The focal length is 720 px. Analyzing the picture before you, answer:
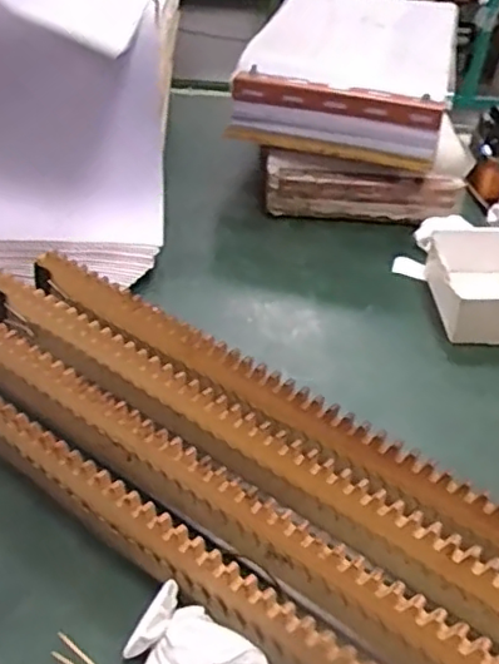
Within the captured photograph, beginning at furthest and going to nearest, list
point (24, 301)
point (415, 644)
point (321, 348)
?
point (321, 348) > point (24, 301) > point (415, 644)

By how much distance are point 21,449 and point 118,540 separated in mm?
102

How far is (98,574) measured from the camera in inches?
19.59

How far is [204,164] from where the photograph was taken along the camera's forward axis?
38.42 inches

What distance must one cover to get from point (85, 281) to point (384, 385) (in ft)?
0.99

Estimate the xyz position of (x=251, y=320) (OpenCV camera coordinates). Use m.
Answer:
(0.002, -0.012, 0.749)

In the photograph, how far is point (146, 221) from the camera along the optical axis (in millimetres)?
1207

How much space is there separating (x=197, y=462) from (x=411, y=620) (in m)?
0.17

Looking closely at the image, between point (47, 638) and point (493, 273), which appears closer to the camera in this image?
point (47, 638)

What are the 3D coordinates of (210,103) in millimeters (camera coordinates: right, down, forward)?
(-64, -370, 1169)

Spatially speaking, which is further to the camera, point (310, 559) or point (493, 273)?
point (493, 273)

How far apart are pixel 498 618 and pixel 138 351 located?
1.061ft

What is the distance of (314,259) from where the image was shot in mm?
860

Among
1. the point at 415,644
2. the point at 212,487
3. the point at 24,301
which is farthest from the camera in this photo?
the point at 24,301

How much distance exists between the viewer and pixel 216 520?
510mm

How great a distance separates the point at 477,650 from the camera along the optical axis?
41.0 centimetres

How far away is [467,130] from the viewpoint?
1.22 meters

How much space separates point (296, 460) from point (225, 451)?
0.07m

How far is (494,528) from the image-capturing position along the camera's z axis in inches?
19.50

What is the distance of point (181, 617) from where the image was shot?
45.5 cm

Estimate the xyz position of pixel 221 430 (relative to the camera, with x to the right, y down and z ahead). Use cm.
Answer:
(-2.2, 7.6, 54.9)

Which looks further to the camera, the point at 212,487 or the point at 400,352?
the point at 400,352

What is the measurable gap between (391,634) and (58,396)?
0.998ft
